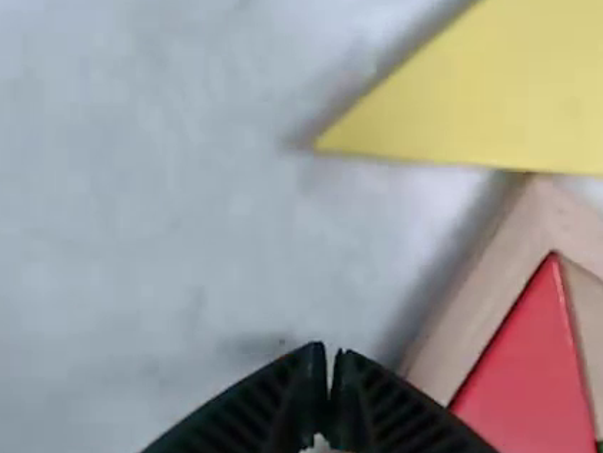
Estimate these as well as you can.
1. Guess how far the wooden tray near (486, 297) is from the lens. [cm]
I'd estimate 11.5 cm.
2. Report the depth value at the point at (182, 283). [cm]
Its depth is about 12.2 cm.
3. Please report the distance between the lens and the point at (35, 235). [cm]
Its depth is about 12.3 cm.
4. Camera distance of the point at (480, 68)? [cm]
Maybe 10.8 cm.
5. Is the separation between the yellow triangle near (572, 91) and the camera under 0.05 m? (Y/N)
N.
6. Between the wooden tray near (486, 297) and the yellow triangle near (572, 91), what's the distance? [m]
Approximately 0.039 m.
